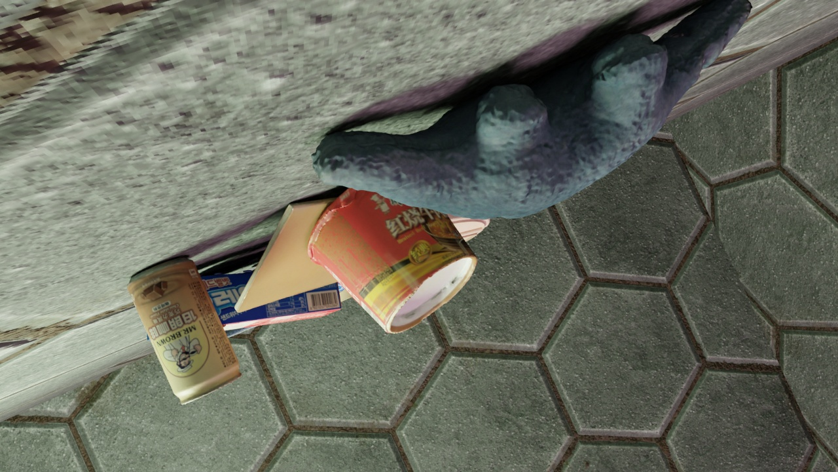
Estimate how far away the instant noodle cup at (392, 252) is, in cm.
57.1
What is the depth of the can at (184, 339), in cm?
52.3
